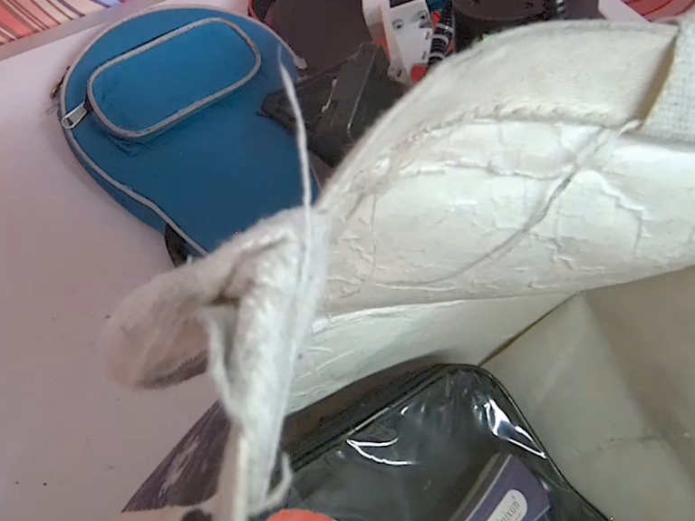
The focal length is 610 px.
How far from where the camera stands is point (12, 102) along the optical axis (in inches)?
18.56

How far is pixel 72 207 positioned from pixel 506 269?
1.208 feet

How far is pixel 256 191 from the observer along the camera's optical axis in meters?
0.464

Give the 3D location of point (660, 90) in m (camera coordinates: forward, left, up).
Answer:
(0.161, -0.071, 0.039)

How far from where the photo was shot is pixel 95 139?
1.464 feet

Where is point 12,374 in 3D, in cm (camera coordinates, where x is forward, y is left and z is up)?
(37.4, 22.3, -7.2)

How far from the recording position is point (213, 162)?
46.4cm

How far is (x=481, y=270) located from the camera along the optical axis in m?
0.182

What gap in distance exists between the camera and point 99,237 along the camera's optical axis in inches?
17.25

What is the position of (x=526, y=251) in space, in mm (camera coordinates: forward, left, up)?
(179, -46, 3)

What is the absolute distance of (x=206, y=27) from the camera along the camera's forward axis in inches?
20.30

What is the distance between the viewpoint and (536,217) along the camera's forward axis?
17.1cm

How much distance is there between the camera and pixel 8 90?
476 mm
